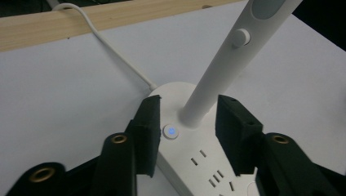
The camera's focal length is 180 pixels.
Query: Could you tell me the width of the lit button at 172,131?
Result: The lit button at 172,131: about 1.4 centimeters.
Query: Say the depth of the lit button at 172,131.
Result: Close to 17.4 centimeters.
